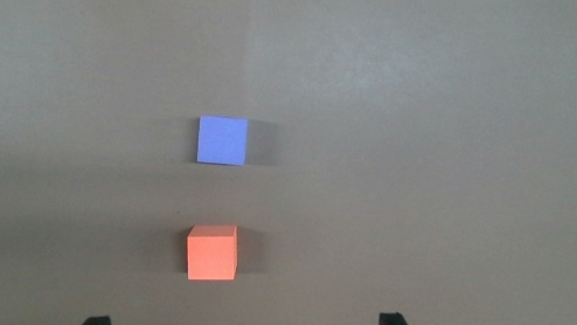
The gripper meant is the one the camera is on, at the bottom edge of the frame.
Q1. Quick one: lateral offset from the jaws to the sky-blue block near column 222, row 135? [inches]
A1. 2.2in to the left.

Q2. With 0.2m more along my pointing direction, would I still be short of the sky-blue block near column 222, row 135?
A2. Yes.

